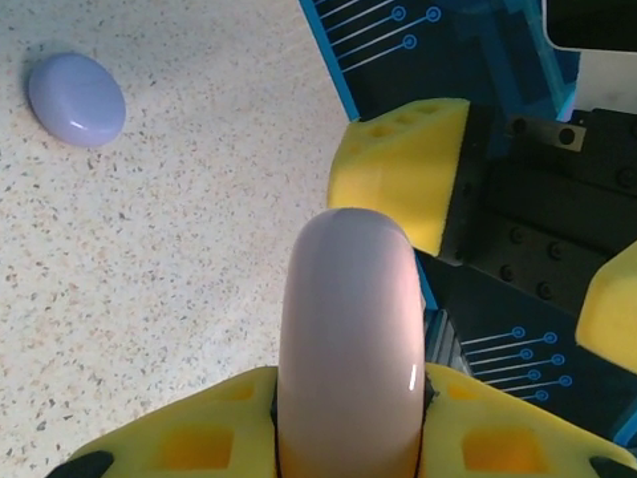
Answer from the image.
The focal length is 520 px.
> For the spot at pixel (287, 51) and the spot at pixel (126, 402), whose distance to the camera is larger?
The spot at pixel (287, 51)
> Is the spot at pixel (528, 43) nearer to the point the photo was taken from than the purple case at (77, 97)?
No
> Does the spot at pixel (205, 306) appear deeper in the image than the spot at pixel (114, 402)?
Yes
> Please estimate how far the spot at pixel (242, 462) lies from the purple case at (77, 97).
23.8 cm
